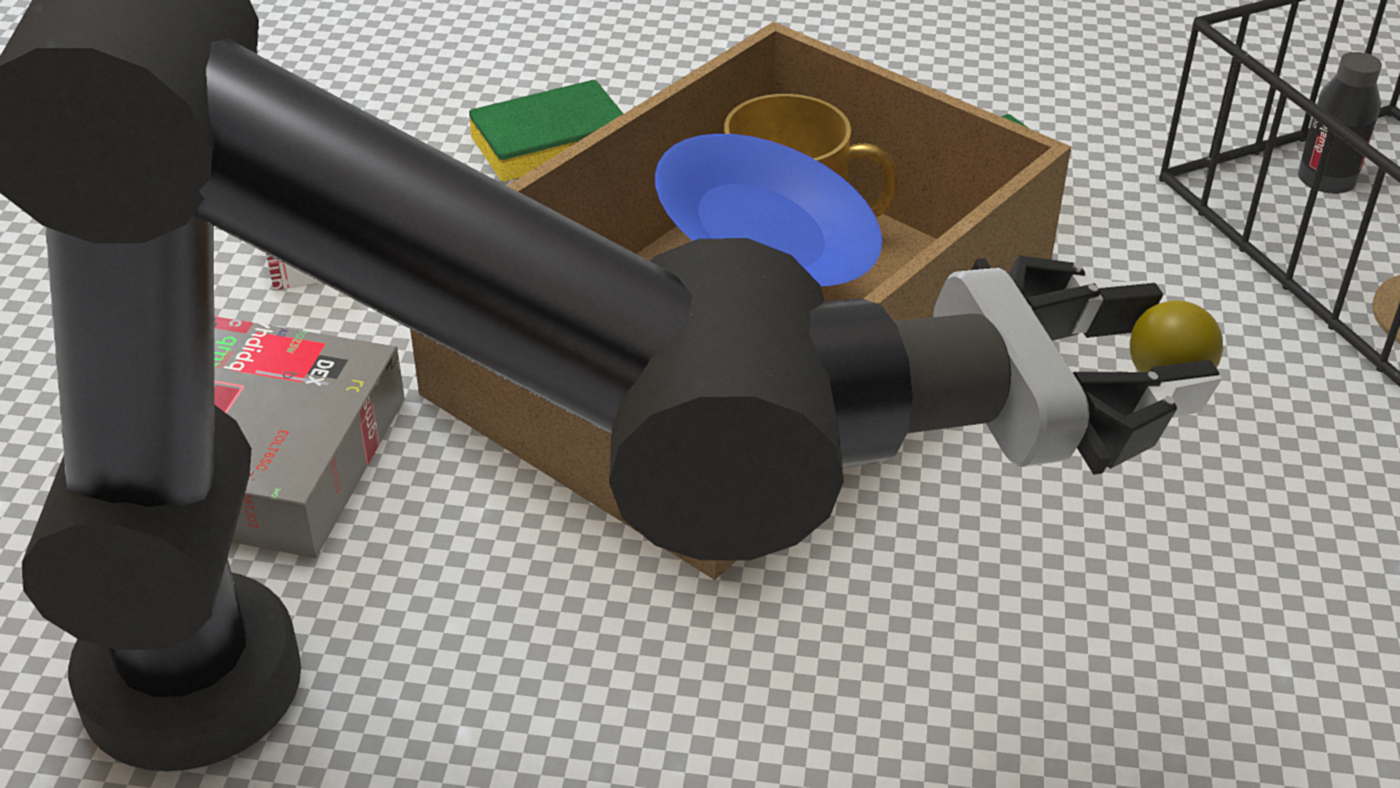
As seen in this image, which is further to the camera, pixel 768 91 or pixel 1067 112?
pixel 1067 112

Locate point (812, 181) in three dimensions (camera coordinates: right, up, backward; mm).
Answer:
(78, 147, -1197)

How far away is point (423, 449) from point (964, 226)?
380 millimetres

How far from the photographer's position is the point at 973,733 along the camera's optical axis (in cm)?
96.4

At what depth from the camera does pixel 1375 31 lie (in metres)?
1.362

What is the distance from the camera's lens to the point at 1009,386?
75.8 centimetres

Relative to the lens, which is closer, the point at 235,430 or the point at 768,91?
the point at 235,430

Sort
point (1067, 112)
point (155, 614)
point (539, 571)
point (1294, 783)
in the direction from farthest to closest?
point (1067, 112) > point (539, 571) > point (1294, 783) > point (155, 614)

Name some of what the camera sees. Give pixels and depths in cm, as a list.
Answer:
- ball (1175, 336): 79.9 cm
- sponge (539, 126): 137.1 cm

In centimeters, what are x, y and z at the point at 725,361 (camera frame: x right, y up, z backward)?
(1.0, 1.3, -67.7)

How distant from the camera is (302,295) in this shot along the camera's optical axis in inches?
49.27

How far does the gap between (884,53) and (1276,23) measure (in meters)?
0.359

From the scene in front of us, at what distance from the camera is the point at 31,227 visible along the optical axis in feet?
4.302

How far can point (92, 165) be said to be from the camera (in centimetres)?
68.9

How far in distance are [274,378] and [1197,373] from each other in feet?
1.949

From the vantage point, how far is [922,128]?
1.254m

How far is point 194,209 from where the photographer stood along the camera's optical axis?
70.3 centimetres

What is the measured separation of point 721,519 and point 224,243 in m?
0.714
